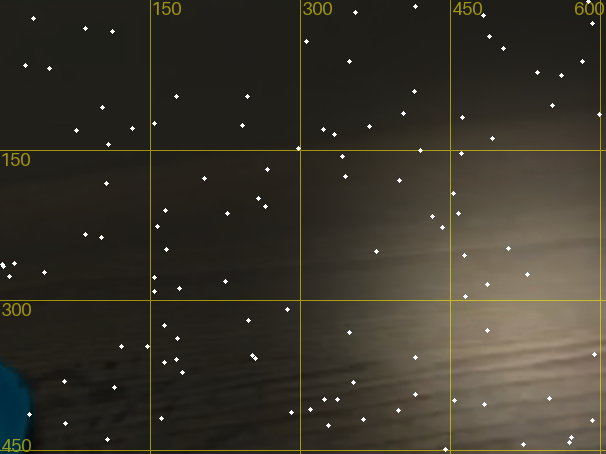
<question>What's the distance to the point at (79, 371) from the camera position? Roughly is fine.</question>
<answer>Roughly 412mm.</answer>
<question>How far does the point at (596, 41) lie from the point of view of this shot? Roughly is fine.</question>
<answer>626mm from the camera.</answer>
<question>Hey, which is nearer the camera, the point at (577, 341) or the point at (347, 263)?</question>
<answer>The point at (577, 341), by the look of it.</answer>
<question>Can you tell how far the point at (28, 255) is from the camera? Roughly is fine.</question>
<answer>515mm.</answer>
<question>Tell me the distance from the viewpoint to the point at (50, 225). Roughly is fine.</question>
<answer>550mm from the camera.</answer>
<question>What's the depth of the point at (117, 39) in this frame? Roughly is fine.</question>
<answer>The depth is 582mm.</answer>
